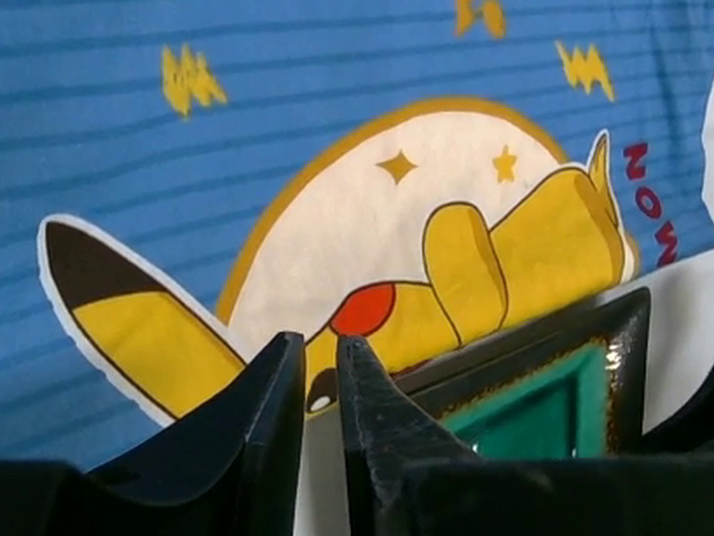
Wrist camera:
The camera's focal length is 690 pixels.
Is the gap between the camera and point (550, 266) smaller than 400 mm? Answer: Yes
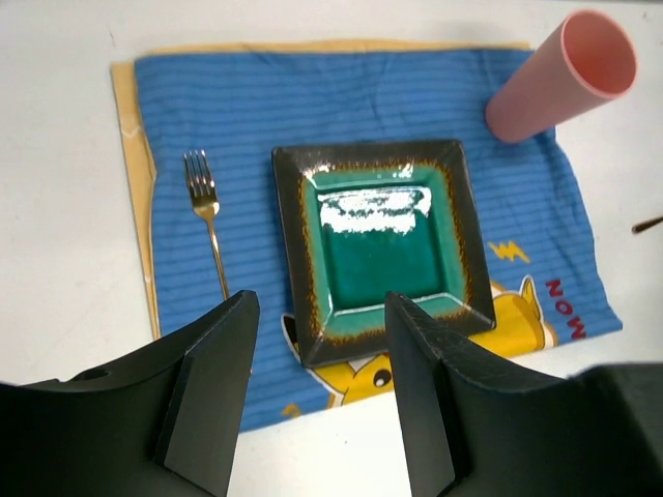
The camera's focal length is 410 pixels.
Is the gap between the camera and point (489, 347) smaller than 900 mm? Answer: Yes
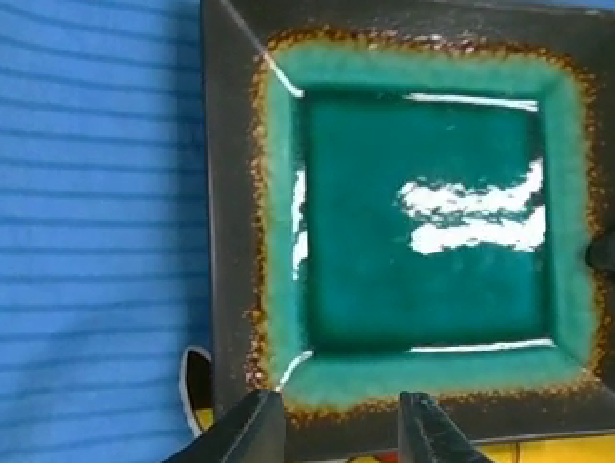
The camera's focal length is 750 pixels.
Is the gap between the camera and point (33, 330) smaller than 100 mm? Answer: No
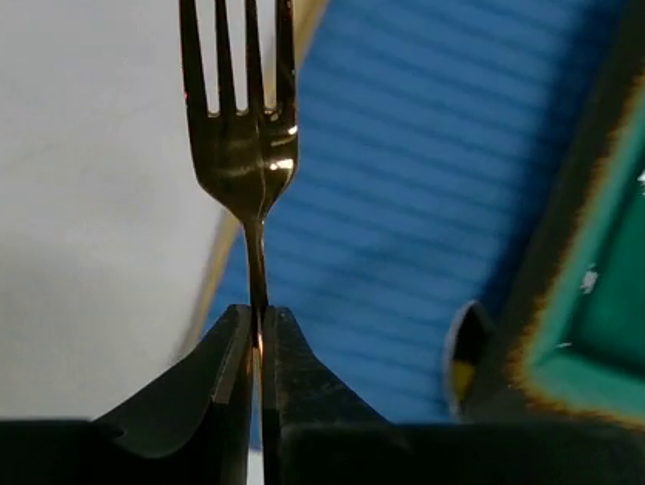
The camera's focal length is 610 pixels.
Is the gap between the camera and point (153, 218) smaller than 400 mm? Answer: Yes
